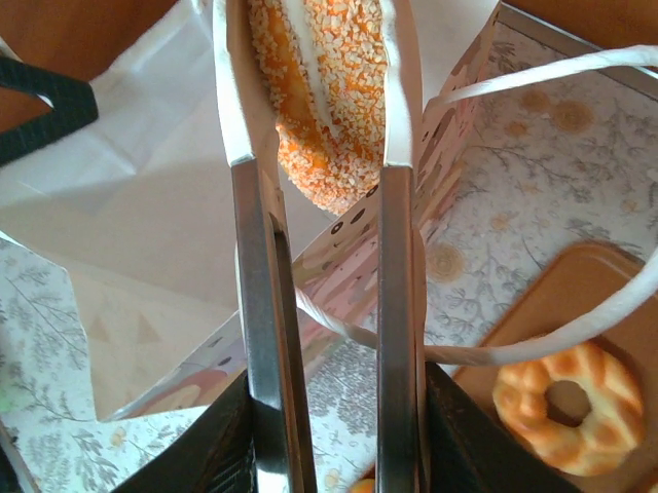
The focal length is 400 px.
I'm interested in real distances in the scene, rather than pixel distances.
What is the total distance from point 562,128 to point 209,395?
41.2 cm

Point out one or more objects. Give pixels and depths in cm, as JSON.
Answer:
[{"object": "crumb-coated oval roll", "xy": [329, 113], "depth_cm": 12.1}]

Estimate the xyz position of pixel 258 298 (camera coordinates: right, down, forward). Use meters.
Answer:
(-0.014, 0.009, 0.079)

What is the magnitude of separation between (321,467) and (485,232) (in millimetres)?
265

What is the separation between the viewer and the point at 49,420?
0.417 meters

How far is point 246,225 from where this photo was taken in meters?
0.084

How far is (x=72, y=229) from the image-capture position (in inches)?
7.12

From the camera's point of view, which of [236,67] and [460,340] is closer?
[236,67]

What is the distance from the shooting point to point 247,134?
9.1cm

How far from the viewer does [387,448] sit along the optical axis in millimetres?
70

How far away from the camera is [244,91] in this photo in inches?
3.87

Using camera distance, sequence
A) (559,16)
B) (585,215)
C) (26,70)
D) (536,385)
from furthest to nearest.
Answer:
(559,16) → (585,215) → (536,385) → (26,70)

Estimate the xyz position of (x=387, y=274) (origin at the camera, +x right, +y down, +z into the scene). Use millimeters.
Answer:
(11, 5, 78)

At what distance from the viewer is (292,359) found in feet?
0.270

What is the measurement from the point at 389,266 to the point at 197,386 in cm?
11.5

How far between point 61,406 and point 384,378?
476 millimetres

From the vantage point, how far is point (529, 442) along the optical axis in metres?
0.306

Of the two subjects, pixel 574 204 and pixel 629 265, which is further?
pixel 574 204
